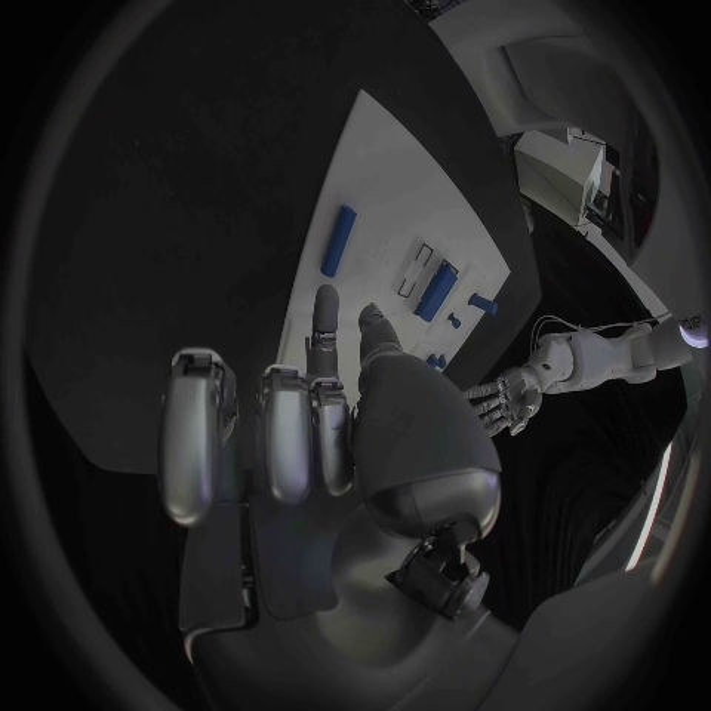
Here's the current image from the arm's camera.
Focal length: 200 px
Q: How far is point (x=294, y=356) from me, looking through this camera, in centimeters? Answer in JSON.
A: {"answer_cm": 22.1}
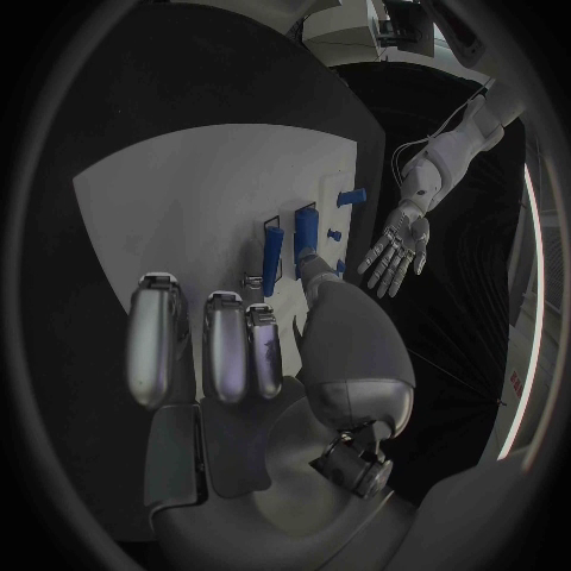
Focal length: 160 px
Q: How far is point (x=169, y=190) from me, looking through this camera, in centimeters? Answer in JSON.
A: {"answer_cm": 8.5}
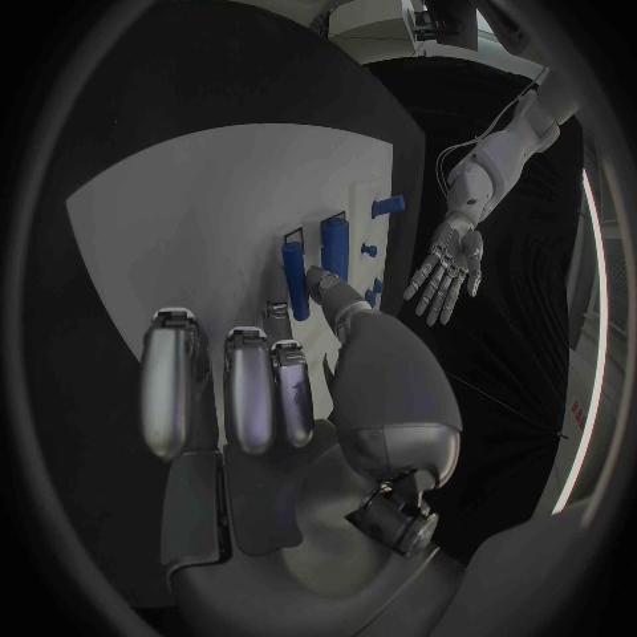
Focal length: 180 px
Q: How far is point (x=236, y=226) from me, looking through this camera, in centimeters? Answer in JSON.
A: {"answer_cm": 11.1}
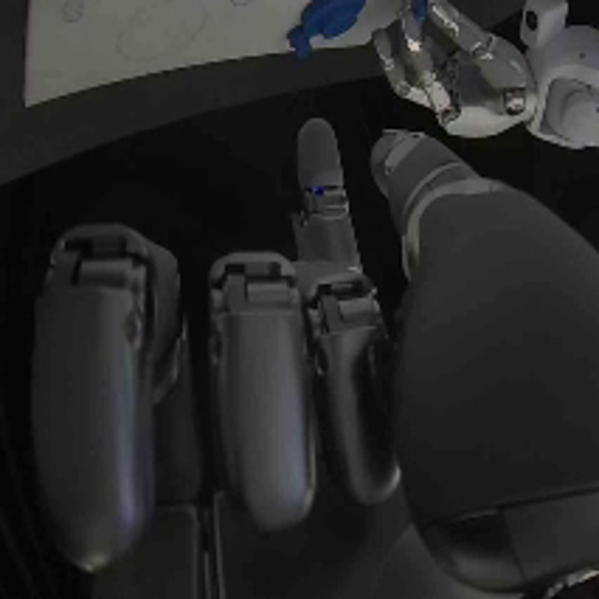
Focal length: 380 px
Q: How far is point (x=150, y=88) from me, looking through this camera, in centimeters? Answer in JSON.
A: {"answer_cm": 30.3}
